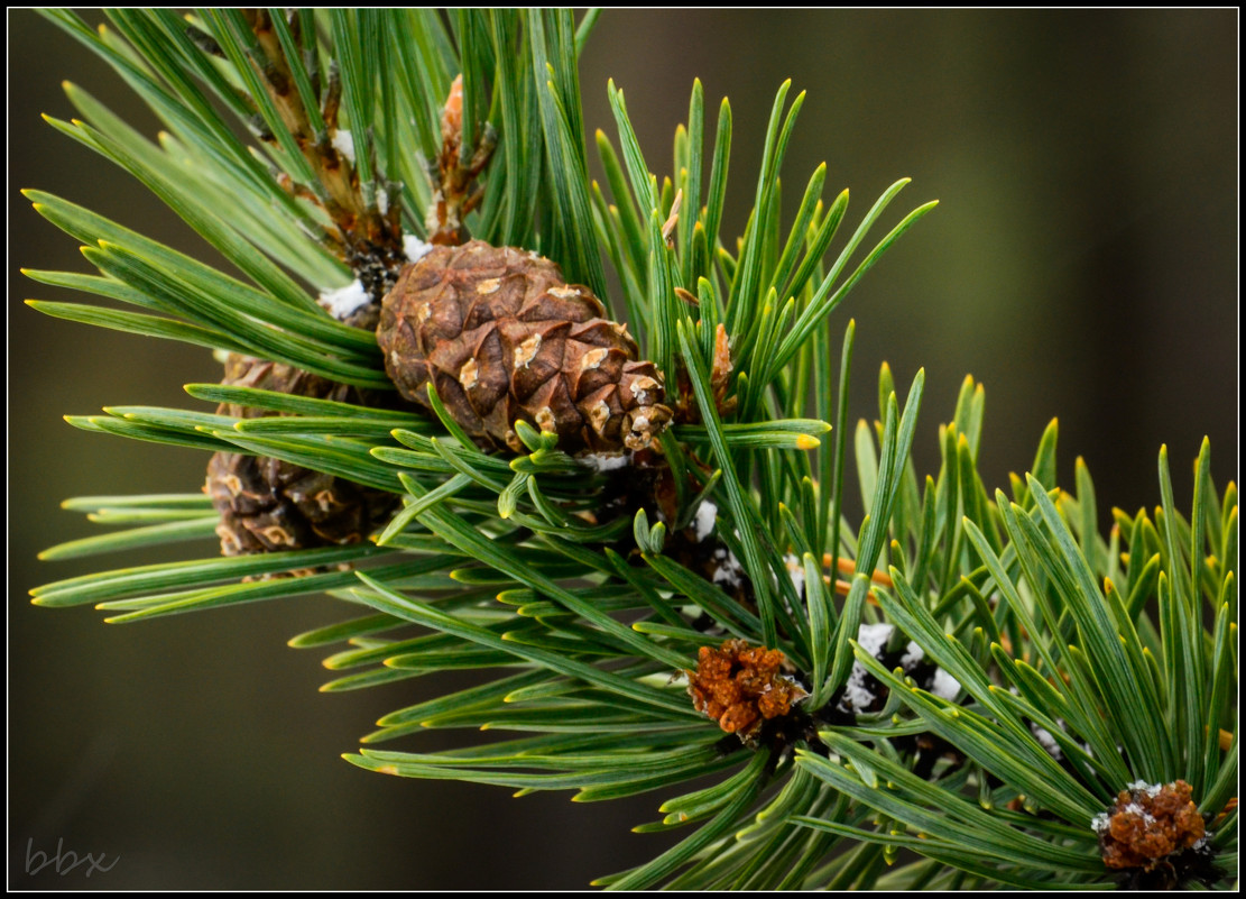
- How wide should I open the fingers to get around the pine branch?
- I'd put it at 9.7 cm.
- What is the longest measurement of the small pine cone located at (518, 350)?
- Around 3.9 cm long.
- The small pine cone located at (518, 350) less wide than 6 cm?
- Yes.
